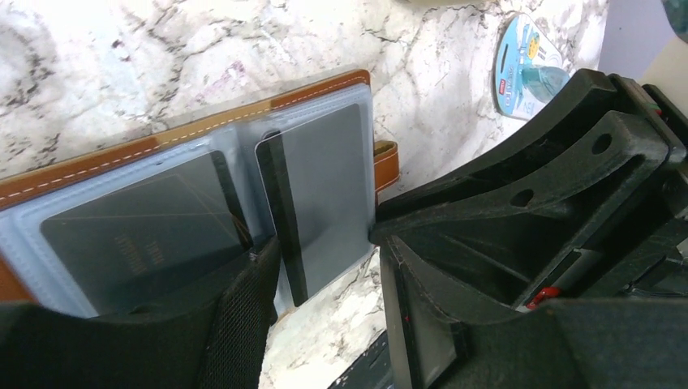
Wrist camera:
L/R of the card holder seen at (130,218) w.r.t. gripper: Left.
